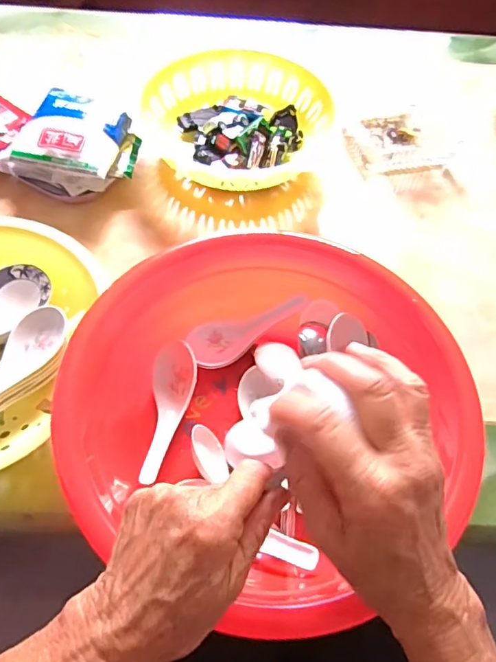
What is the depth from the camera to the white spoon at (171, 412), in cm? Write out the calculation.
Edge pixels: (174, 341), (155, 482)
Real span across the view ≈ 12.3 cm
Span in pixels = √((174 - 155)² + (482 - 341)²) = 142 px
Focal length ≈ 490 px
Distance from the camera = focal length × real span / span in pixels = 490 × 12.3 / 142 = 42.4 cm
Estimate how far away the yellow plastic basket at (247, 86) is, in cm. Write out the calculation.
Edge pixels: (140, 117), (335, 117)
Real span across the view ≈ 24.3 cm
Span in pixels = 335 - 140 = 195 px
Distance from the camera = focal length × real span / span in pixels = 490 × 24.3 / 195 = 61.1 cm
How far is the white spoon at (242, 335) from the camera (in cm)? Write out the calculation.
Edge pixels: (185, 338), (305, 302)
Real span across the view ≈ 11.8 cm
Span in pixels = √((305 - 185)² + (338 - 302)²) = 125 px
Distance from the camera = focal length × real span / span in pixels = 490 × 11.8 / 125 = 46.3 cm
